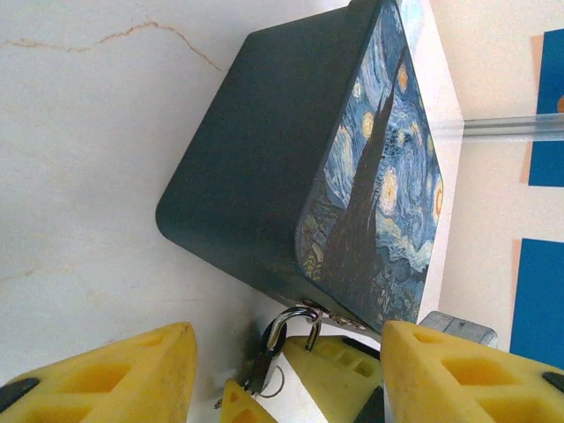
How far would the fingers have to move in a straight line to touch the tin at (264, 176)? [centimeters] No need to be exact. Leave out the unit.
6
